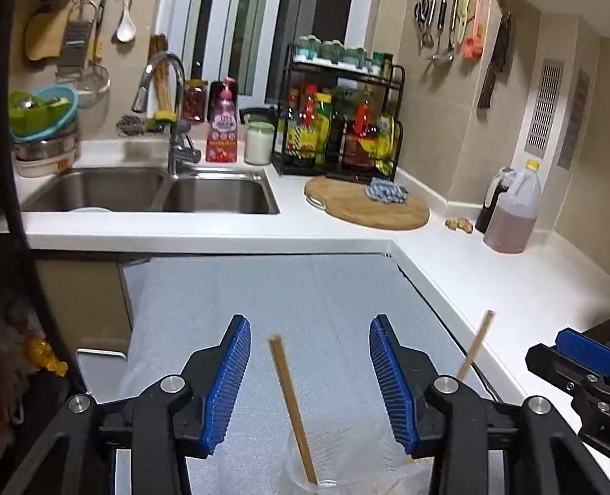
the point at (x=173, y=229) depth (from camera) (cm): 60.9
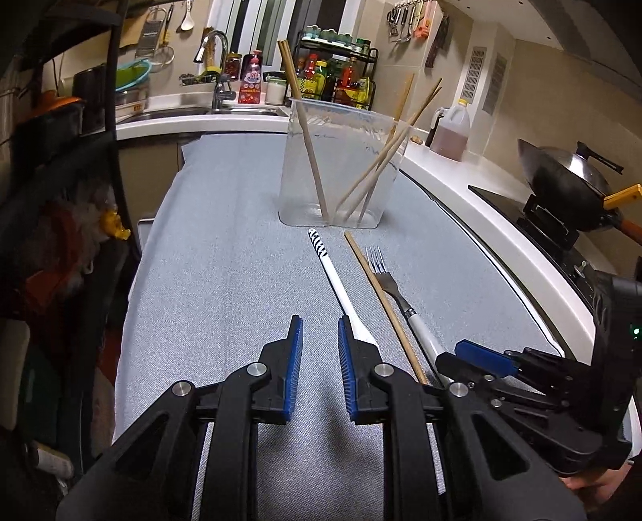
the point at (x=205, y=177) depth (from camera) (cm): 37.9
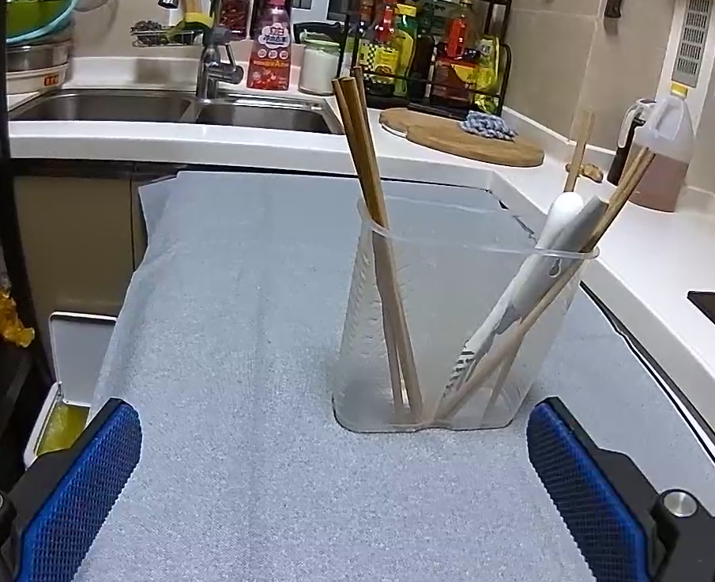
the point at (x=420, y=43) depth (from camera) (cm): 111.3
